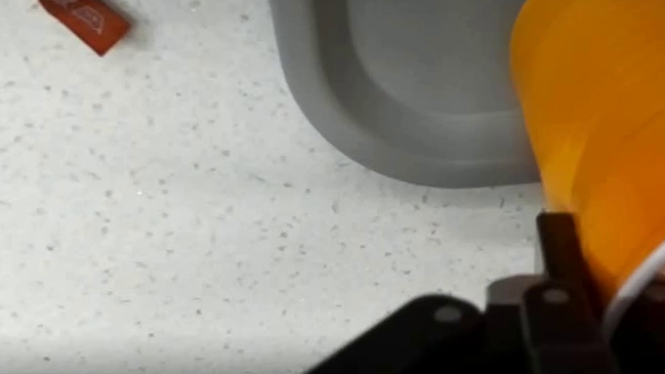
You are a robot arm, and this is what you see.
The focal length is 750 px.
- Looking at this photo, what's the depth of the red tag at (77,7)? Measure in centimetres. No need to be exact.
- About 22 centimetres.
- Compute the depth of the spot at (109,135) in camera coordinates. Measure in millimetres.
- I'd estimate 260 millimetres.
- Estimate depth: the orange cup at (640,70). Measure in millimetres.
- Estimated at 151 millimetres.
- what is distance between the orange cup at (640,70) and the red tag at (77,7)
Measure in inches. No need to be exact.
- 6 inches
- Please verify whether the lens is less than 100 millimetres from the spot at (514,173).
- no
